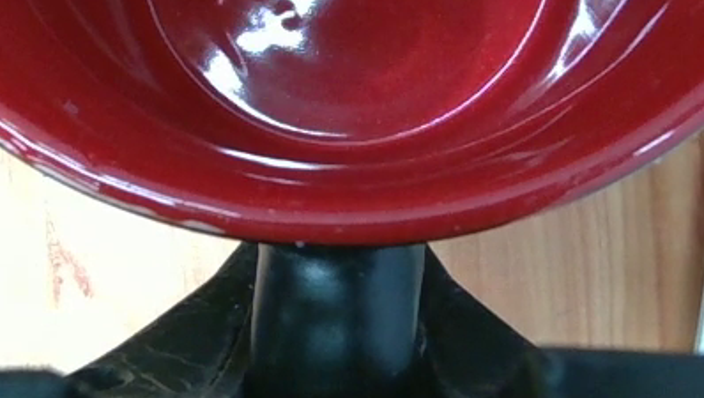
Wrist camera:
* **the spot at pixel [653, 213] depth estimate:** 0.191 m.
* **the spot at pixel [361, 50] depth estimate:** 0.145 m.
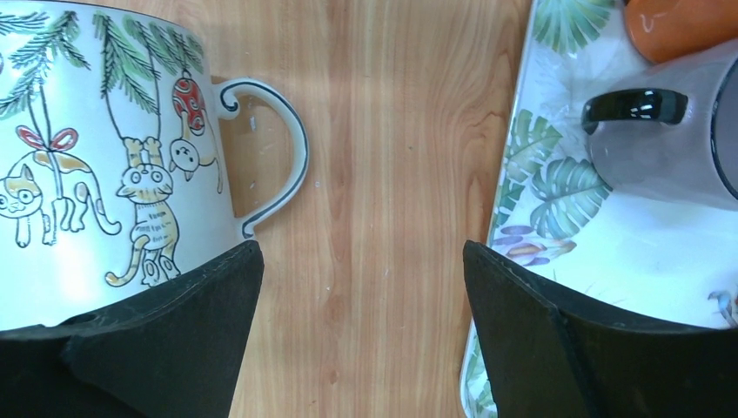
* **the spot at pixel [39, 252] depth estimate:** 0.125 m.
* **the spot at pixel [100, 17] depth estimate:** 0.127 m.
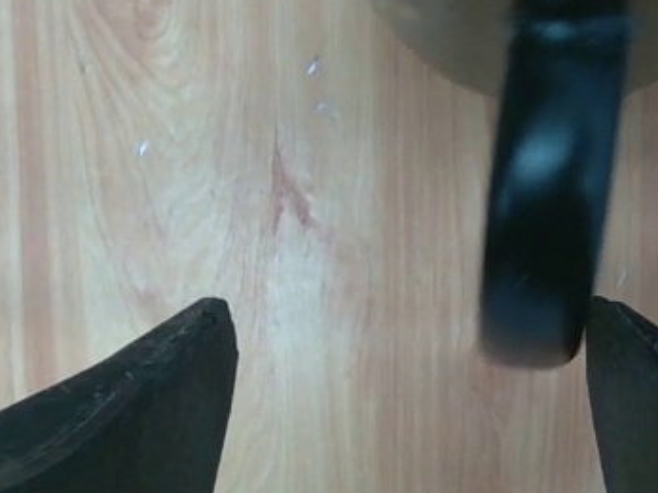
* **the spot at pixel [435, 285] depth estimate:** 0.230 m.
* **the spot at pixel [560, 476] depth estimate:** 0.235 m.
